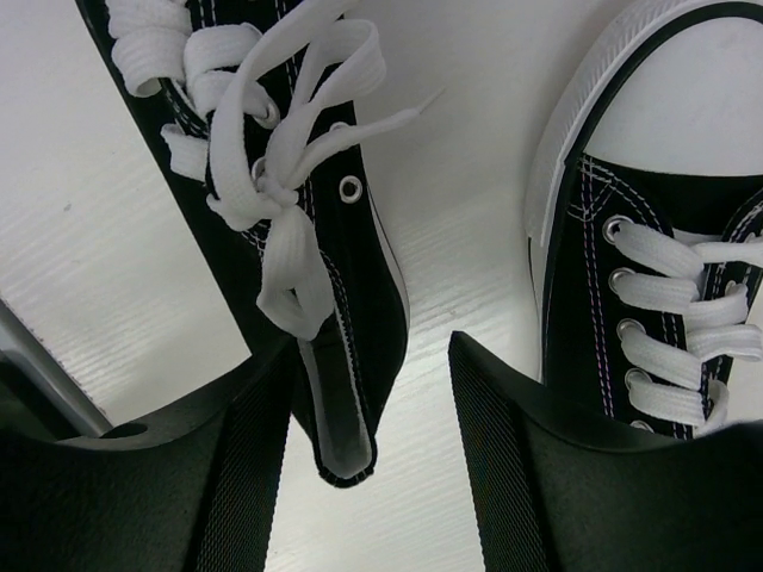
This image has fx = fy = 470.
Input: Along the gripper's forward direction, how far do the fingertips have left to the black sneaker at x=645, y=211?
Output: 2.8 cm or so.
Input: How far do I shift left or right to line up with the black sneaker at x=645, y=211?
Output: Maybe 8.5 cm right.
